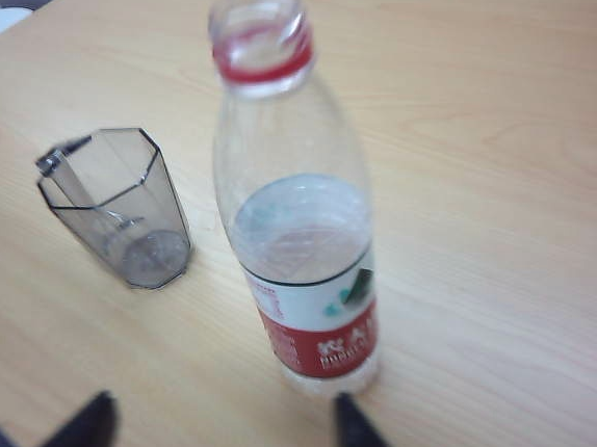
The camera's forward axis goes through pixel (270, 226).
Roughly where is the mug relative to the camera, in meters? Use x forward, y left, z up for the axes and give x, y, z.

0.291, 0.093, 0.012

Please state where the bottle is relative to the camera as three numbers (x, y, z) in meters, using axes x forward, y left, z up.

0.170, -0.009, 0.003

